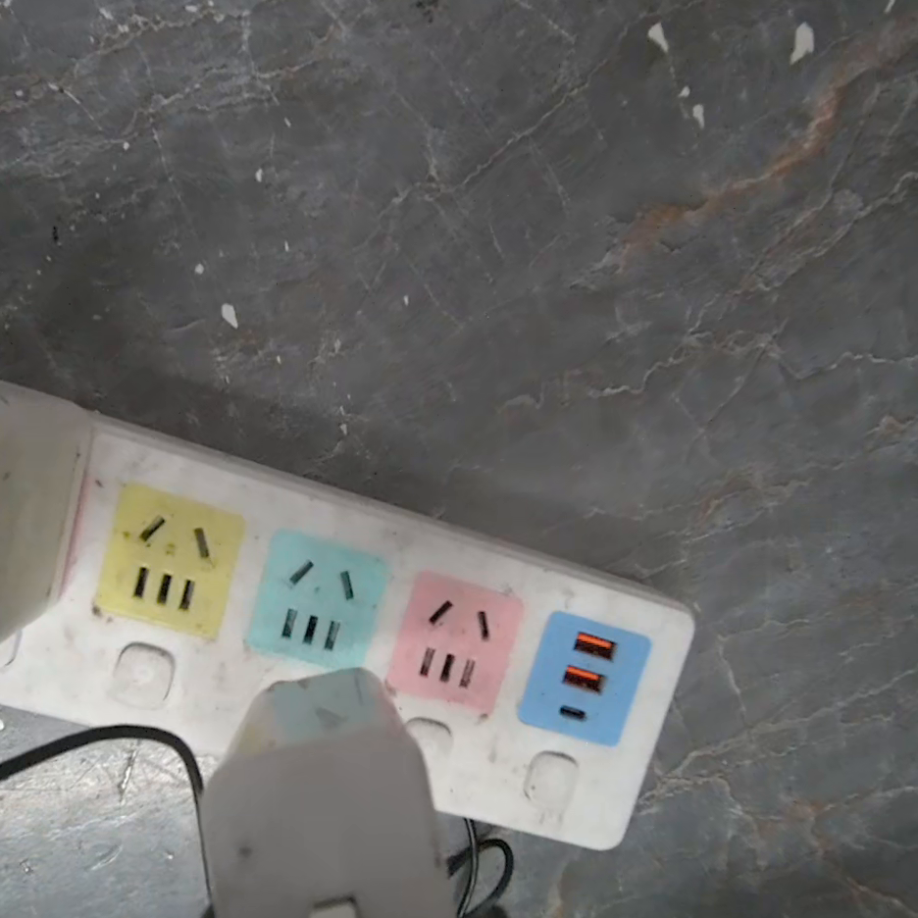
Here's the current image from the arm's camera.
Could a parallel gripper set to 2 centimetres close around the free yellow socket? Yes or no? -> No.
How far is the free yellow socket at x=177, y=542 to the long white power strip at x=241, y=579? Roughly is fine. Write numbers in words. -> Two centimetres.
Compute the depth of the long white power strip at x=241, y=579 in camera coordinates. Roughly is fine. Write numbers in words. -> Eighteen centimetres.
